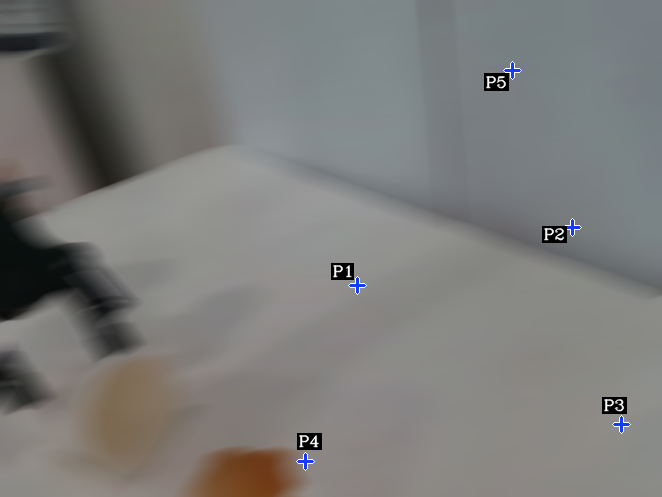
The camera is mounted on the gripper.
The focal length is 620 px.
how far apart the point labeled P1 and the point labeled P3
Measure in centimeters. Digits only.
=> 23.5
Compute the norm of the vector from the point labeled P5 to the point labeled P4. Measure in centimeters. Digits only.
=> 32.1
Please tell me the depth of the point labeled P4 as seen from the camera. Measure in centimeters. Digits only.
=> 37.2
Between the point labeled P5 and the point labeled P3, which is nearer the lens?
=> point labeled P3
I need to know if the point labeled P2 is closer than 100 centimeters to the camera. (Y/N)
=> Y
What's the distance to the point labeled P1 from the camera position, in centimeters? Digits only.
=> 53.2
